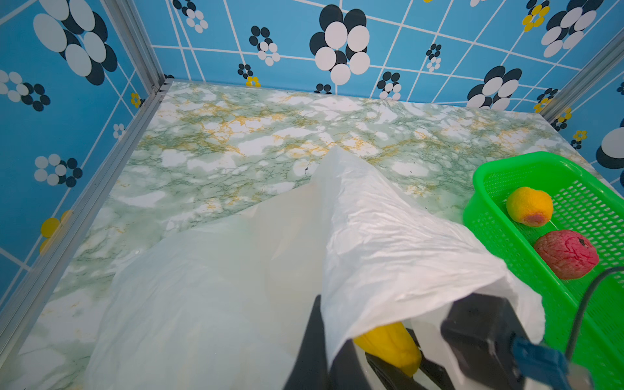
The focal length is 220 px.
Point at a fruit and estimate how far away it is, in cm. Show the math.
Location: (529, 203)
Endpoints: (525, 224), (534, 189)
Apparent size = √((534 − 525)² + (224 − 189)²) = 36 px
True size ≈ 6.2 cm
Depth = focal length × true size ÷ apparent size = 220 × 6.2 ÷ 36 = 37.9 cm
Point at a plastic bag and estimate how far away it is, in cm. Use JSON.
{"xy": [365, 232], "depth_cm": 10.1}
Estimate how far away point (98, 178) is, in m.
0.392
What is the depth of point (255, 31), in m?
0.506
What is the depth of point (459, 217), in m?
0.424
